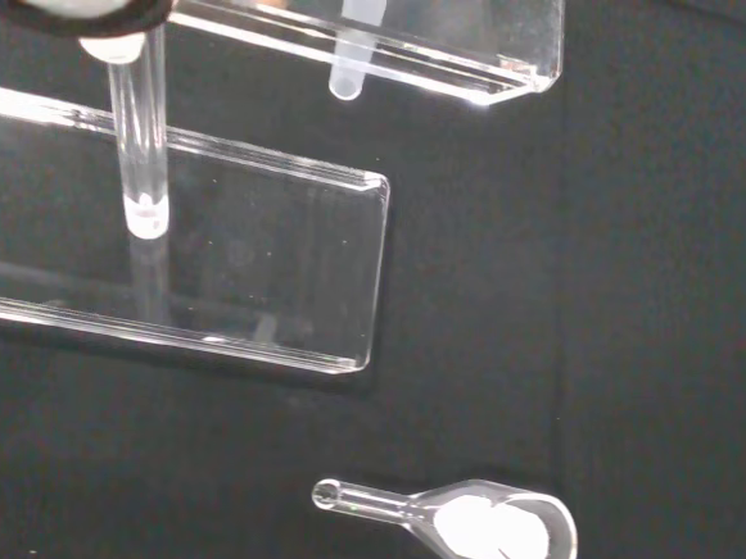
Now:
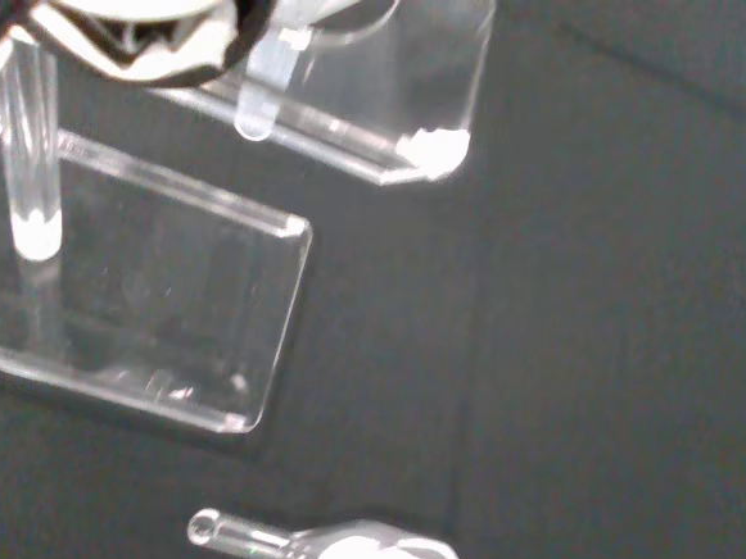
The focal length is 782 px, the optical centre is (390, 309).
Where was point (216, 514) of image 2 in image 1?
[337, 483]
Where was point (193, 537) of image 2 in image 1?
[318, 504]
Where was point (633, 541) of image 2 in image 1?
[737, 484]
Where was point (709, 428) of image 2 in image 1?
out of view
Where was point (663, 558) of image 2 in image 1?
out of view
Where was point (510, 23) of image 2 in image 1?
out of view
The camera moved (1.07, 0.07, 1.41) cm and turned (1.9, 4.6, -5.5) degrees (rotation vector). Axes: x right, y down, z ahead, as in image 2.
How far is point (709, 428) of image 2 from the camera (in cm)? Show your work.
In image 1: out of view, so can't triangulate
Depth by eye ≈ 39.2 cm
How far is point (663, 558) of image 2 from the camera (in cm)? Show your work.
In image 1: out of view, so can't triangulate
Depth by eye ≈ 35.6 cm
